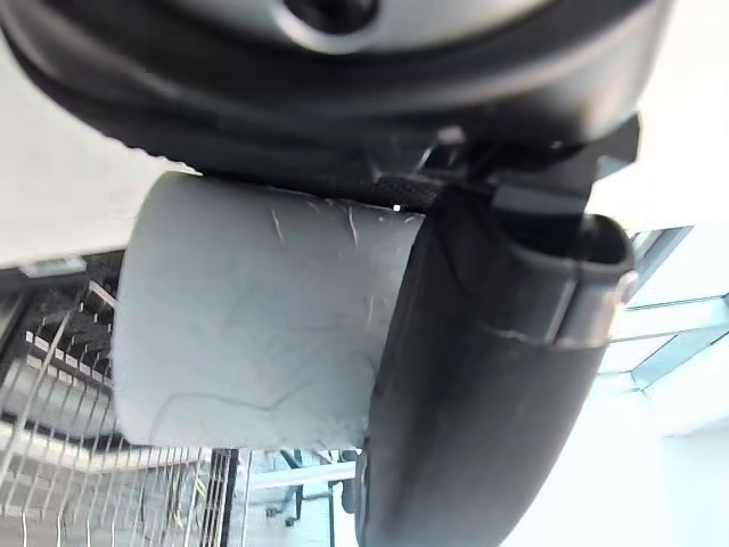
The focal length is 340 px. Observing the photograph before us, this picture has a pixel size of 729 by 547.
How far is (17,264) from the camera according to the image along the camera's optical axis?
34.3 cm

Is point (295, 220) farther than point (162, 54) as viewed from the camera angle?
Yes

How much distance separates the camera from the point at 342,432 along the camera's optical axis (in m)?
0.079

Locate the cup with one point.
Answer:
[252, 320]

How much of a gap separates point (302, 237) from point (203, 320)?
0.091 ft

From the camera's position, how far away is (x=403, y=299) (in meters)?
0.068

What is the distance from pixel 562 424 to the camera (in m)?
0.061

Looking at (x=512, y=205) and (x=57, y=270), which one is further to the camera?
(x=57, y=270)

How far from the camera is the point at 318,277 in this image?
76 mm

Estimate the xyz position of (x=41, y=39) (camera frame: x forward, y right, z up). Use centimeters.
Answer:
(4.3, -4.3, 3.1)

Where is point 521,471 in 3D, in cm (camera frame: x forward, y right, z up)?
(6.4, 2.6, -3.5)

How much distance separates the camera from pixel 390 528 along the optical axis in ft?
0.239

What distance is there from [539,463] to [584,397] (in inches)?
0.60

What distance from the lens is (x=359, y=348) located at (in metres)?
0.076

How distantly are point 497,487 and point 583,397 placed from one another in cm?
2.3

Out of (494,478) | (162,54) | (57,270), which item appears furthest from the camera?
(57,270)

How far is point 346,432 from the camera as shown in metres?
0.079
